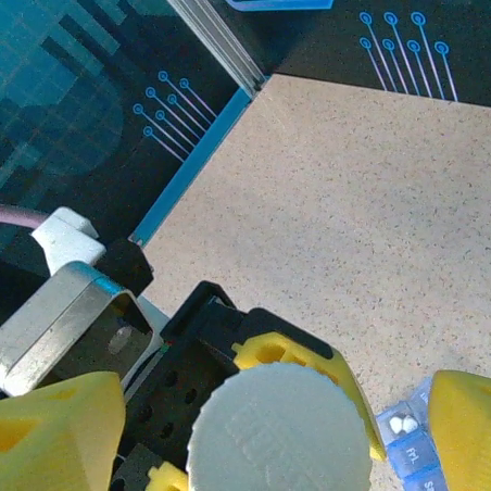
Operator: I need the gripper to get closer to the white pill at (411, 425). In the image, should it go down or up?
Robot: Down
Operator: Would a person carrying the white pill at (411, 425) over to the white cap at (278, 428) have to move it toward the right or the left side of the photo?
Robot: Left
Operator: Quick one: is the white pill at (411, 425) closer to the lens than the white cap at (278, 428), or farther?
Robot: Farther
